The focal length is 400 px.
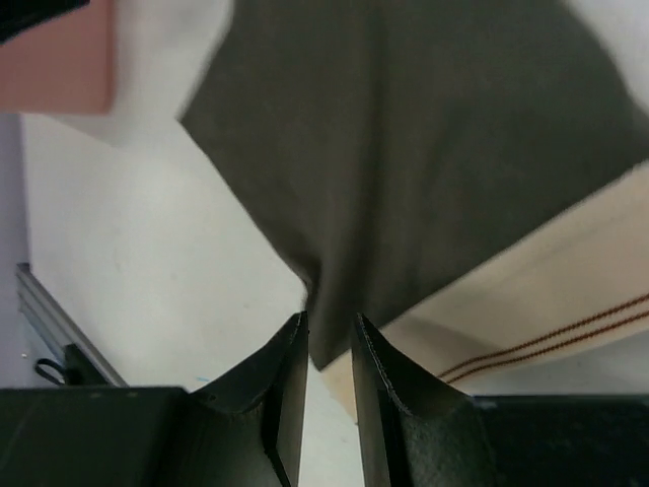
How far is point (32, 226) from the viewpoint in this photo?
505mm

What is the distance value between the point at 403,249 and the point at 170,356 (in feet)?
0.792

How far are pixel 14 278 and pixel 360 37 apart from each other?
0.634m

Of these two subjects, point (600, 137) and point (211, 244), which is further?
point (211, 244)

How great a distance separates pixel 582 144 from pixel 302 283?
139mm

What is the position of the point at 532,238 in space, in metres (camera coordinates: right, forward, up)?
(0.064, 0.128, 0.004)

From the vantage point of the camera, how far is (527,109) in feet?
0.416

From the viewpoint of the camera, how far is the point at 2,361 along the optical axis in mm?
597

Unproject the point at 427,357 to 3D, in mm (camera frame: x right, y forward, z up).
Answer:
(39, 164, -44)

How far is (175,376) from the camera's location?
1.061 ft

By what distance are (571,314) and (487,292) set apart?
0.027 m

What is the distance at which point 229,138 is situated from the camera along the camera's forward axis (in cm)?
22.6

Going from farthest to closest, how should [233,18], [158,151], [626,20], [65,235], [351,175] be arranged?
[65,235]
[158,151]
[233,18]
[351,175]
[626,20]

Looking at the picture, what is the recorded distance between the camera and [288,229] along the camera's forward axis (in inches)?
8.21

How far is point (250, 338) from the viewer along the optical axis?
0.822ft

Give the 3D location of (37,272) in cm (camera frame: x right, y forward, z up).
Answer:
(-39.6, 52.8, -3.0)

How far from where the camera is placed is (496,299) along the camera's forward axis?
0.139 metres

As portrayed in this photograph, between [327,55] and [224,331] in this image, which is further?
[224,331]

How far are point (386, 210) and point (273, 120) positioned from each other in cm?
8.0

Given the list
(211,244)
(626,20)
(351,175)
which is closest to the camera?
(626,20)

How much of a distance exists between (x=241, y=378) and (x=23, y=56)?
0.306 m

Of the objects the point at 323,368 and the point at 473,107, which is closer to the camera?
the point at 473,107

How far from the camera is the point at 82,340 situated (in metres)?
0.441
